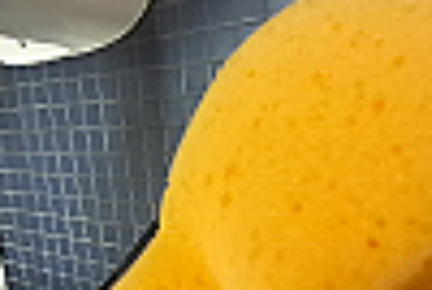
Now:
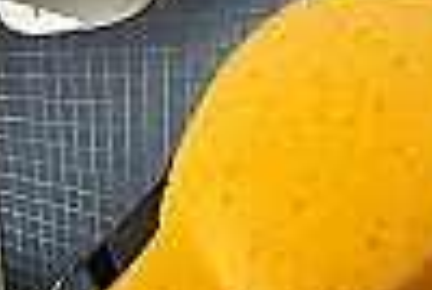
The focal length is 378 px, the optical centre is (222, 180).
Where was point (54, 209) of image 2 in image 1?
[57, 240]
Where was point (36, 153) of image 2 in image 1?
[36, 186]
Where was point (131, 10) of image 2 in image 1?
[119, 32]
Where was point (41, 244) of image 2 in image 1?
[49, 277]
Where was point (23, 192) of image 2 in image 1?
[25, 226]
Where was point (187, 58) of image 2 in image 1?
[181, 75]
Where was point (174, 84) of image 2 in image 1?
[170, 102]
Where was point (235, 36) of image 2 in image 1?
[228, 49]
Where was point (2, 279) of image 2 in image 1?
out of view
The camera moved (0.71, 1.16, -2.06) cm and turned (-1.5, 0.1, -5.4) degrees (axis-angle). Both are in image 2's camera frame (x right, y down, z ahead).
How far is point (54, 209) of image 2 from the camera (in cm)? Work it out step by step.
Match in image 1: (57, 240)
Lens distortion: small
Without the rotation = (57, 240) rotated by (1.5, -0.1, 5.4) degrees = (52, 214)
Parallax in y = 214 - 209 = 5 px, too small to triangulate
Depth ≈ 96.5 cm
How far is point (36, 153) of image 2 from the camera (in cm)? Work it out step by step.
Match in image 1: (36, 186)
Lens distortion: small
Without the rotation = (36, 186) rotated by (1.5, -0.1, 5.4) degrees = (36, 159)
Parallax in y = 159 - 153 = 6 px, too small to triangulate
Depth ≈ 96.0 cm
